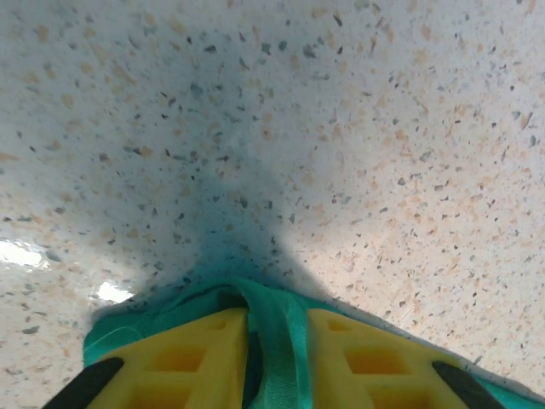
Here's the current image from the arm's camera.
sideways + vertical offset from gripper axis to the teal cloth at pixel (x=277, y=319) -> right: 0.000 m and up: 0.003 m
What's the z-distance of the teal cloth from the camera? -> 0.091 m
